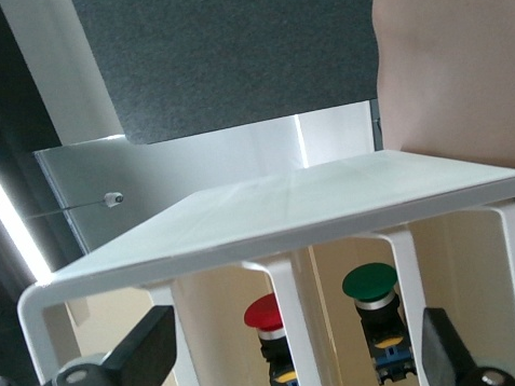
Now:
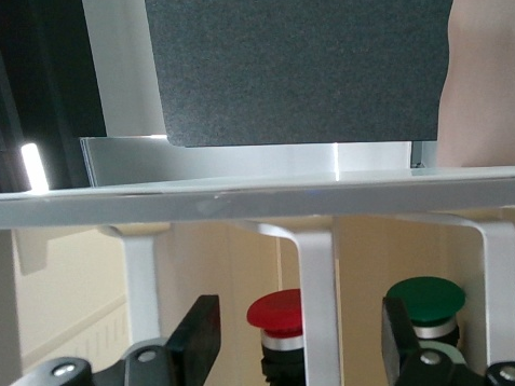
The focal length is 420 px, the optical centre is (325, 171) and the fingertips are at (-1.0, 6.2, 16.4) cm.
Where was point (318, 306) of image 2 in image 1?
[290, 309]
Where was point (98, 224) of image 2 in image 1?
[131, 287]
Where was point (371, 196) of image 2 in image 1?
[312, 234]
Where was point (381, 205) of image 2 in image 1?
[320, 238]
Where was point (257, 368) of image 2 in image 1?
[258, 354]
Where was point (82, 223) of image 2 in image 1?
[119, 288]
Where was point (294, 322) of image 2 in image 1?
[278, 319]
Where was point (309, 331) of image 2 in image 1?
[287, 326]
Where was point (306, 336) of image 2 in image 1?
[286, 330]
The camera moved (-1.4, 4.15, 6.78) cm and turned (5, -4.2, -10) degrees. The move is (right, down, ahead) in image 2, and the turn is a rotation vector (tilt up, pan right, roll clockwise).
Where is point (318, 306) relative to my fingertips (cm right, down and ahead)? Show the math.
Same point in image 1: (290, 309)
Lens distortion: small
Without the rotation = (290, 309) rotated by (-5, 4.2, 10) degrees = (293, 344)
Disparity in y = 344 - 306 = 38 px
Pixels from centre = 344 - 171 = 173 px
Depth = (focal length * move down - pixels from centre * move ahead) / disparity = (420 * 4.15 - 173 * 6.78) / 38 = (1743 - 1172.94) / 38 = 570.06 / 38 = 15.0 cm
Right of the camera = (x - centre x) * depth / focal length = (318 - 325) * 15.0 / 420 = -0.2 cm
Down from the camera = (y - centre y) * depth / focal length = (306 - 171) * 15.0 / 420 = 4.8 cm
Offset = (right, down, depth) - fingertips = (-0.2, 4.8, 15.0) - (-1.0, 6.2, 16.4) = (0.8, -1.4, -1.4) cm
Between the fingers? maybe
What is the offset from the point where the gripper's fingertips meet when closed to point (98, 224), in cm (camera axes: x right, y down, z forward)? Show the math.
Same point in image 1: (131, 287)
Lens distortion: small
Without the rotation = (131, 287) rotated by (-5, 4.2, 10) degrees = (143, 290)
Disparity in y = 290 - 224 = 66 px
Pixels from centre = 290 - 171 = 119 px
Depth = (focal length * move down - pixels from centre * move ahead) / disparity = (420 * 4.15 - 119 * 6.78) / 66 = (1743 - 806.82) / 66 = 936.18 / 66 = 14.2 cm
Right of the camera = (x - centre x) * depth / focal length = (98 - 325) * 14.2 / 420 = -7.7 cm
Down from the camera = (y - centre y) * depth / focal length = (224 - 171) * 14.2 / 420 = 1.8 cm
Offset = (right, down, depth) - fingertips = (-7.7, 1.8, 14.2) - (-1.0, 6.2, 16.4) = (-6.7, -4.4, -2.2) cm
Between the fingers? no
